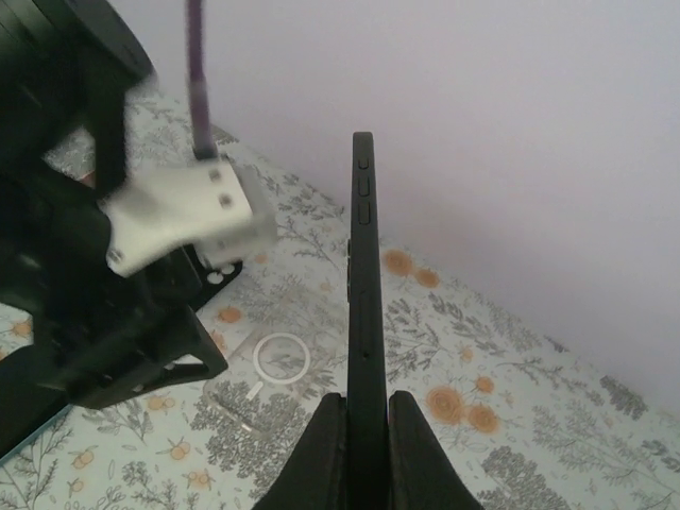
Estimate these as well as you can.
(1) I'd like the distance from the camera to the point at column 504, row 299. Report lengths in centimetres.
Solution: approximately 54.1 cm
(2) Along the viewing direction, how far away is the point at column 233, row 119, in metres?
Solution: approximately 0.630 m
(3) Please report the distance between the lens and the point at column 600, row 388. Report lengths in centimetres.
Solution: approximately 50.2 cm
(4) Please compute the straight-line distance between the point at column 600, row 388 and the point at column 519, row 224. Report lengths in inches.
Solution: approximately 8.5 in
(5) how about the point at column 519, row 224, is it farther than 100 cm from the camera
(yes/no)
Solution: no
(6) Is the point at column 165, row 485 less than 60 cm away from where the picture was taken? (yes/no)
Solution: yes
